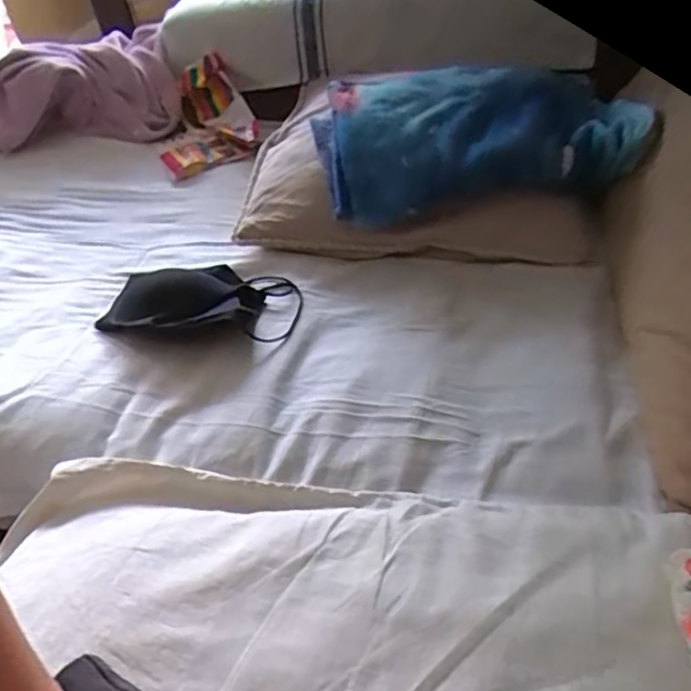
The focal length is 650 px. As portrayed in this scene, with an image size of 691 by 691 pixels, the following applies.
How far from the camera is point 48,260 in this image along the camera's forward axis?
90.5 cm

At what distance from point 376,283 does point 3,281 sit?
0.493 m

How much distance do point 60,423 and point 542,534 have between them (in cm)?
47.7

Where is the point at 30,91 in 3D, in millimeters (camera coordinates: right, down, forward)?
(-504, -407, 1033)

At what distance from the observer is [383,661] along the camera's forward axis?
17.27 inches

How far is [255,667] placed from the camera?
44.9 cm

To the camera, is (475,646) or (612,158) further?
(612,158)

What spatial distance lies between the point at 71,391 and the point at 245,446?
21.4cm

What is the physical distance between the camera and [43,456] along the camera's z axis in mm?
654

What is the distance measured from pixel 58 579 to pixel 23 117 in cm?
81.5

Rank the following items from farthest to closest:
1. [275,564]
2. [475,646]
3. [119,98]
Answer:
[119,98]
[275,564]
[475,646]

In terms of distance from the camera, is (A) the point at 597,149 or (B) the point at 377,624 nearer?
(B) the point at 377,624

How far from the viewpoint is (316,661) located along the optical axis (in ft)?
1.466

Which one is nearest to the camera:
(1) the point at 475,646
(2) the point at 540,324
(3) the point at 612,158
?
(1) the point at 475,646

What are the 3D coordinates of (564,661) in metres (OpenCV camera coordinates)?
(0.142, 0.205, 0.420)

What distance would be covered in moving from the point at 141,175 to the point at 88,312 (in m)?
0.310

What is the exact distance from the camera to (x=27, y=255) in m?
0.914

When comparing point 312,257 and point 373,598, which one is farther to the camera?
point 312,257

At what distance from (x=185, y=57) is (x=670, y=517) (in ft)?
3.192

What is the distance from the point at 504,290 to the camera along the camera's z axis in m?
0.774

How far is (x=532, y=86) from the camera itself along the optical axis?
913mm

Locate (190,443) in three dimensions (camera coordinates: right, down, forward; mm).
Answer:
(-152, 95, 631)

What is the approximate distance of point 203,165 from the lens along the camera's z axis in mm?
988
